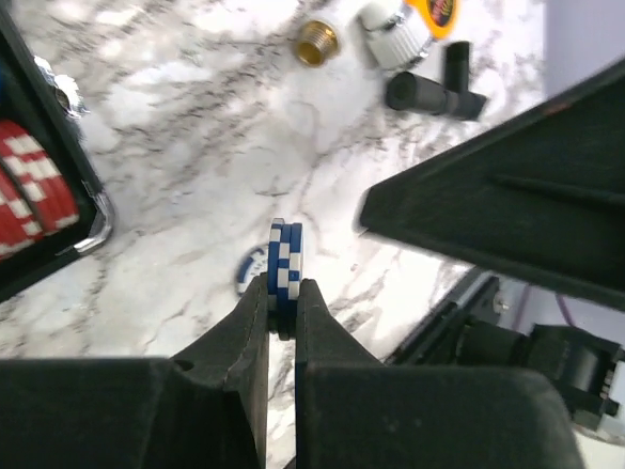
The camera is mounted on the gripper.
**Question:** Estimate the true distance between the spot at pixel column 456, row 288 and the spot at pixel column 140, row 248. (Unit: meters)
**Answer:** Around 0.359 m, point to point.

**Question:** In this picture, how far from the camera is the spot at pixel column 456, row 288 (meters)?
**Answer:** 0.461 m, roughly.

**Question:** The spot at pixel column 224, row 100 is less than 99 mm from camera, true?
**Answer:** Nope

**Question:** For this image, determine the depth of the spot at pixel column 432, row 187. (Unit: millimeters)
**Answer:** About 114 mm from the camera.

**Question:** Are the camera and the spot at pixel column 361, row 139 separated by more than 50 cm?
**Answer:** Nope

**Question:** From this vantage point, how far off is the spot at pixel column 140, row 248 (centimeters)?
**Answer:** The depth is 20.1 cm.

